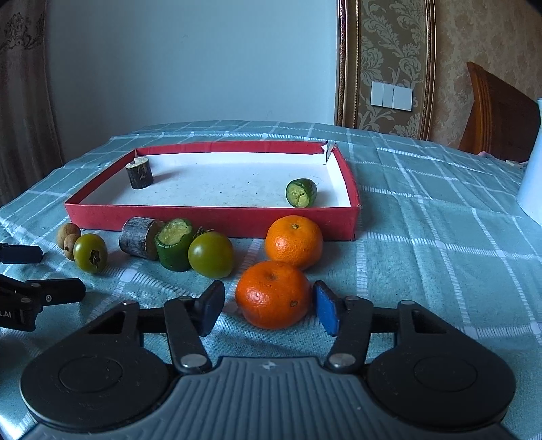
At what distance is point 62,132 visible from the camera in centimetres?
82.7

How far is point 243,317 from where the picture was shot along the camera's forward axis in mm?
155

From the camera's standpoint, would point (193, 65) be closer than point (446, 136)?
Yes

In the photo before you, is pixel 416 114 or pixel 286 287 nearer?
pixel 286 287

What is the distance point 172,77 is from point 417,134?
3.156 feet

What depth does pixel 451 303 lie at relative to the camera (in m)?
0.152

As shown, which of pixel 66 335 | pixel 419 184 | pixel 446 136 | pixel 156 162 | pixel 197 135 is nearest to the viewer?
pixel 66 335

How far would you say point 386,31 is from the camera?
616mm

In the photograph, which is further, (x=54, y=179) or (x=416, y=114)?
(x=416, y=114)

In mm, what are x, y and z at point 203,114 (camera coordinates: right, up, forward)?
(-243, 415, 860)

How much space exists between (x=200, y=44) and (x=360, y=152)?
0.713 metres

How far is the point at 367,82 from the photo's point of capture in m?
0.727

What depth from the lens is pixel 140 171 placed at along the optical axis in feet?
0.984

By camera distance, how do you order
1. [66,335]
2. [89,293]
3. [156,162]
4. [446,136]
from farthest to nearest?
[446,136] > [156,162] > [89,293] > [66,335]

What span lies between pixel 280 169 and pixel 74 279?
0.943 feet

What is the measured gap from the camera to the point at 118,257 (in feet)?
0.659

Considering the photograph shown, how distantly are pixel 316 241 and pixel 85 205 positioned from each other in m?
0.231

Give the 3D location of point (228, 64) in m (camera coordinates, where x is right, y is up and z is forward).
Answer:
(-0.143, 0.573, 0.761)

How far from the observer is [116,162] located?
0.320 m

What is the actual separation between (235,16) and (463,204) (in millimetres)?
890

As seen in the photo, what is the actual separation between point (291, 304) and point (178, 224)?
111mm

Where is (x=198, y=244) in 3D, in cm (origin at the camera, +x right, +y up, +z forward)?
(-5.0, -1.4, 17.5)

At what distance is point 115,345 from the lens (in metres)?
0.056
